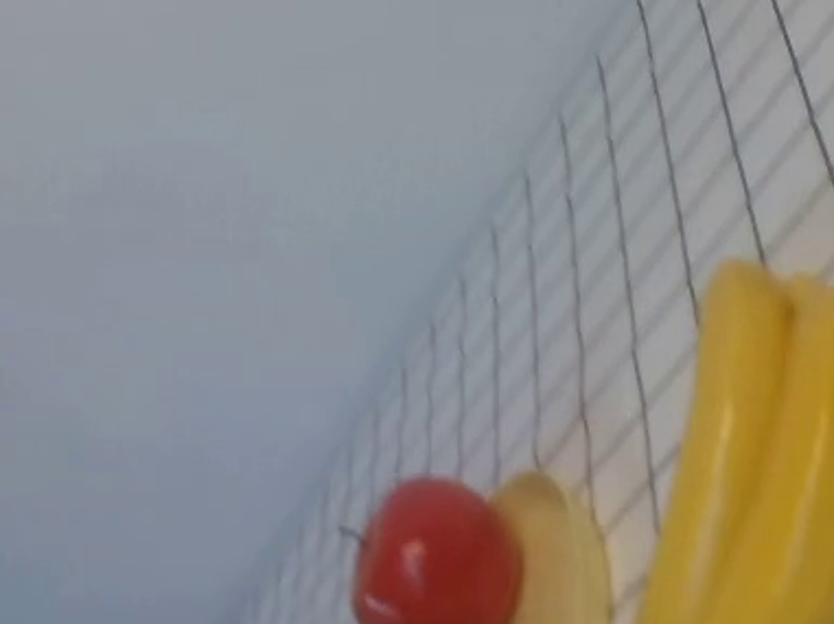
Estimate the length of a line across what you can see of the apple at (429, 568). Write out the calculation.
True size ≈ 7.6 cm
Edges: (359, 545), (517, 597)
Size in the image = √((517 − 359)² + (597 − 545)²) = 166 px
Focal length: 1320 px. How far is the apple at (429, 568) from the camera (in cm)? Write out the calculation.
Distance = focal length × true size / size in the image = 1320 × 7.6 / 166 = 60.4 cm
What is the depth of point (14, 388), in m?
1.00
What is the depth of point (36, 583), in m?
1.11
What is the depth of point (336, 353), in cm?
100.0
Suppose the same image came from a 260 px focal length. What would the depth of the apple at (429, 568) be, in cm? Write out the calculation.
Distance = focal length × true size / size in the image = 260 × 7.6 / 166 = 11.9 cm
